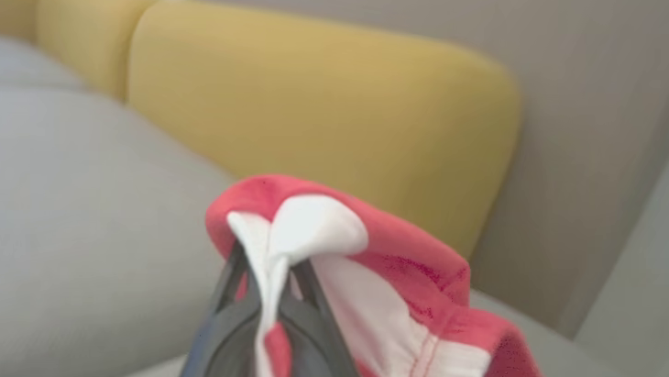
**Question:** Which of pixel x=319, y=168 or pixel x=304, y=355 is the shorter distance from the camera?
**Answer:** Pixel x=304, y=355 is nearer the lens.

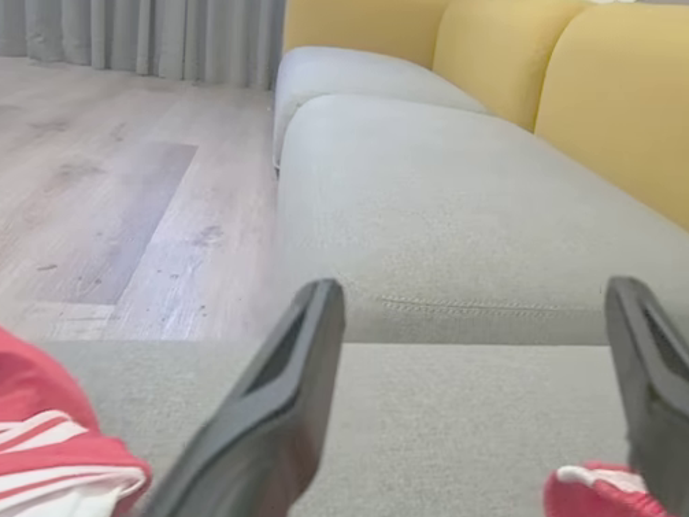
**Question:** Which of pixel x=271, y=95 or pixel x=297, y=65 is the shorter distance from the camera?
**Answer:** Pixel x=297, y=65 is nearer the lens.

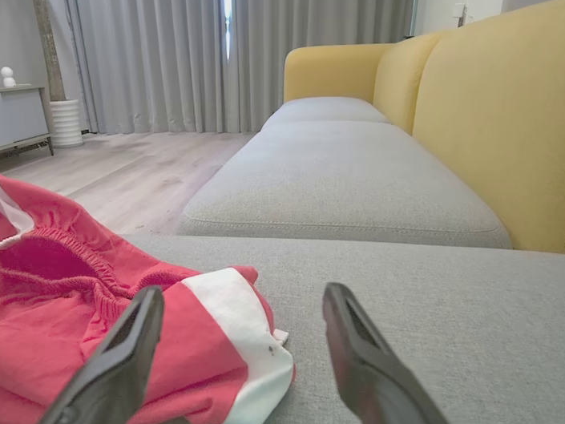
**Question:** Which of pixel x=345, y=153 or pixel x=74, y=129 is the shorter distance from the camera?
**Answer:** Pixel x=345, y=153 is nearer the lens.

